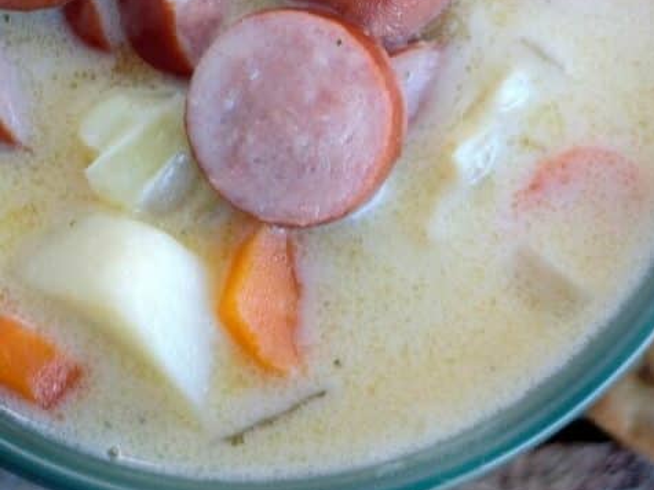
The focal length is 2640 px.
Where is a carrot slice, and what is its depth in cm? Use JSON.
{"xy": [263, 300], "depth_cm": 38.0}
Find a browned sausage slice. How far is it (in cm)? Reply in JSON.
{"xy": [293, 117], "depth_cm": 38.1}
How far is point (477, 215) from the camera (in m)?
0.386
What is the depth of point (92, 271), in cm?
37.8
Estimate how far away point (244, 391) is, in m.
0.382
